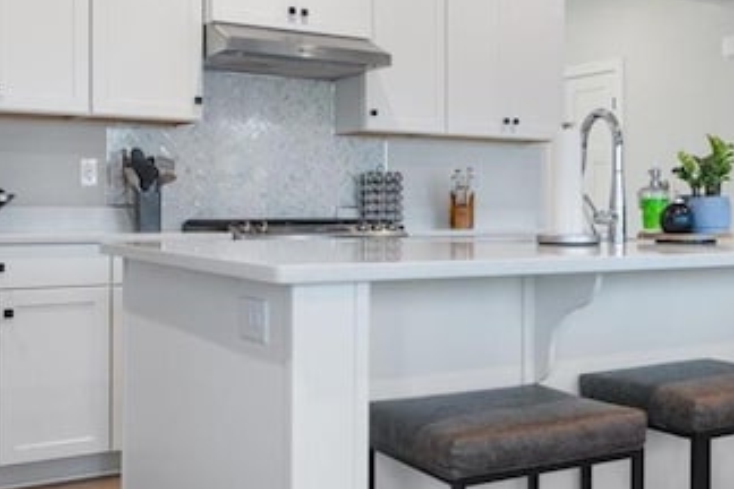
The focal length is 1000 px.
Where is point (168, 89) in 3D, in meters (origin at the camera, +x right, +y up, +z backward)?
(-0.77, 0.61, -4.03)

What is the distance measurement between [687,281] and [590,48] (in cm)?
529

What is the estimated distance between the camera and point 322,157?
473 cm

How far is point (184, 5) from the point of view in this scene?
403 centimetres

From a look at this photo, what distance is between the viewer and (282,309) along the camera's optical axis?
1.68 meters

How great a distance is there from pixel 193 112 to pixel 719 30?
373 centimetres

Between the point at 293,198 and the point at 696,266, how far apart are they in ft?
9.36

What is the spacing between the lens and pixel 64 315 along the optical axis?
3.69 meters

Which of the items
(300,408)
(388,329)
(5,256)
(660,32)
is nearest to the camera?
(300,408)

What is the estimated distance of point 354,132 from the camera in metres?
4.63

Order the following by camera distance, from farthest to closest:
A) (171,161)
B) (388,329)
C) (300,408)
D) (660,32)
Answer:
1. (660,32)
2. (171,161)
3. (388,329)
4. (300,408)

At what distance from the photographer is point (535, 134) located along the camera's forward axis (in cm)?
492

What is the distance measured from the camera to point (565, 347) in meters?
2.31

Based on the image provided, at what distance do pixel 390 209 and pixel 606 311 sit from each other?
8.12 feet

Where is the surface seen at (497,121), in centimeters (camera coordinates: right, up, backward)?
(63, 60, -482)

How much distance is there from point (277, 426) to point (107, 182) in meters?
2.79

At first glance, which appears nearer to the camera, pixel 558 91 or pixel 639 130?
pixel 558 91

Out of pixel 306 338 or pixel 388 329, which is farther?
pixel 388 329

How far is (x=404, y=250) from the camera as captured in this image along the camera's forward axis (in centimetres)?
215

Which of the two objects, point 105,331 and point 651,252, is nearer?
point 651,252

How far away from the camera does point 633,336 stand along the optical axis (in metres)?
2.41

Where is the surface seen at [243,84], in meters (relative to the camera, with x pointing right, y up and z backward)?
(-0.54, 0.71, -4.53)

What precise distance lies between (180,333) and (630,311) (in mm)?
1068
